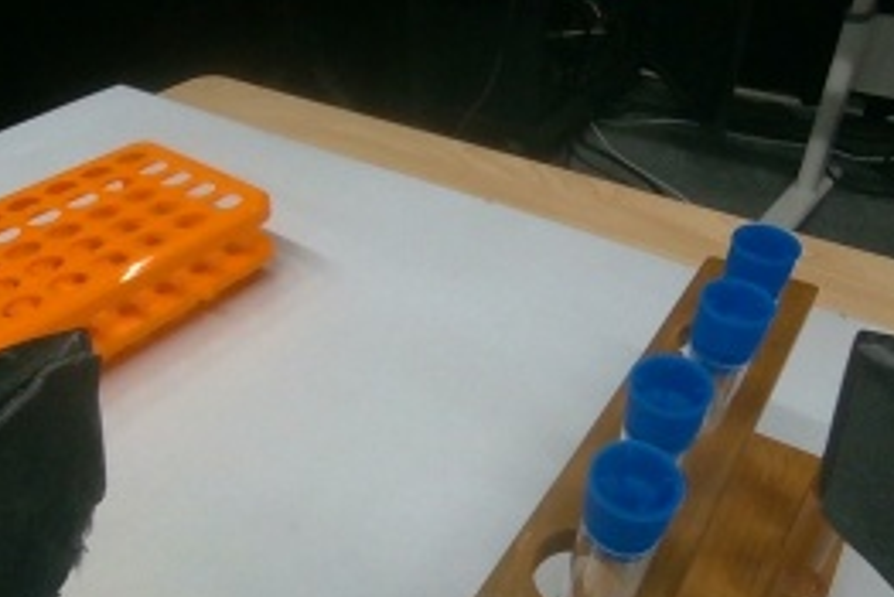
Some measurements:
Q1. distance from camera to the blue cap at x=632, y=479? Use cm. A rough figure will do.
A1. 14

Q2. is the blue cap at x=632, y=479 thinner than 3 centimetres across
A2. Yep.

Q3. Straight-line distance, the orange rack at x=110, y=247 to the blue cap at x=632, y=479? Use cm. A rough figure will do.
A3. 29

